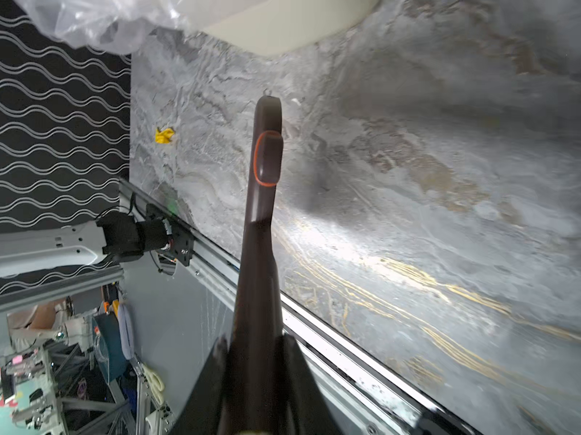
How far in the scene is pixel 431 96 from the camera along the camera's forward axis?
0.235m

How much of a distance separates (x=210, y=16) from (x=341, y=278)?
0.268 meters

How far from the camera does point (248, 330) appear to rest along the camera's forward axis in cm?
8.7

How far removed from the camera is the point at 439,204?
243 mm

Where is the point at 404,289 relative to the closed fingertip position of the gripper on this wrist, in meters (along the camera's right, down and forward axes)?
(0.127, 0.019, 0.174)

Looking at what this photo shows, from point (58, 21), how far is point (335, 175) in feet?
0.868

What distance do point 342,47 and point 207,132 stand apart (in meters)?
0.250

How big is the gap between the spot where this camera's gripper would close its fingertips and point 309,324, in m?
0.263

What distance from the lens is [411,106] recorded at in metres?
0.244

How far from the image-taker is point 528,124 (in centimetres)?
20.7

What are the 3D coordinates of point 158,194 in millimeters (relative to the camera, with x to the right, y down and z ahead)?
(-319, -53, 543)

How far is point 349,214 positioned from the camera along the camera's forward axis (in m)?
0.290

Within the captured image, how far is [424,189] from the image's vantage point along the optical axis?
0.248 metres

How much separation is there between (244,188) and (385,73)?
22.7 cm

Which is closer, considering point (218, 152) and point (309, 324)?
point (309, 324)

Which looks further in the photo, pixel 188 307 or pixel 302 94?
pixel 188 307

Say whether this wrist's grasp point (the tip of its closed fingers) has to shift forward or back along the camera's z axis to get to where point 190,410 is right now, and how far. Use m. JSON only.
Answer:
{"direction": "back", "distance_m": 0.038}

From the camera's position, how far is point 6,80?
1.384 feet

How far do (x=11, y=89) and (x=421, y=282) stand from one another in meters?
0.805

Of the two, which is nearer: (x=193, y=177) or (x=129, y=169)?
(x=193, y=177)

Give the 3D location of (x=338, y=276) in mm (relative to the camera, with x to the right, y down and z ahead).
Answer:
(54, 67, 307)

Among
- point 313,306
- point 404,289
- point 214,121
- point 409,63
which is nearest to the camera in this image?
point 409,63

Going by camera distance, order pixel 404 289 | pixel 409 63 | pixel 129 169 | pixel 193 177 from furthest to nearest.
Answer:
pixel 129 169 → pixel 193 177 → pixel 404 289 → pixel 409 63

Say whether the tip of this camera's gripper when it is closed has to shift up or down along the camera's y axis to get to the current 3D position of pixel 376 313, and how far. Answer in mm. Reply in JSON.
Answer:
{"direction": "down", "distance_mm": 50}

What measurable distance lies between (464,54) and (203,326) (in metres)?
0.534

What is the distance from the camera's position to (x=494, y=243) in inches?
8.90

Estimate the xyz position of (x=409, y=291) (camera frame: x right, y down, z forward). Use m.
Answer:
(0.116, 0.069, 0.266)
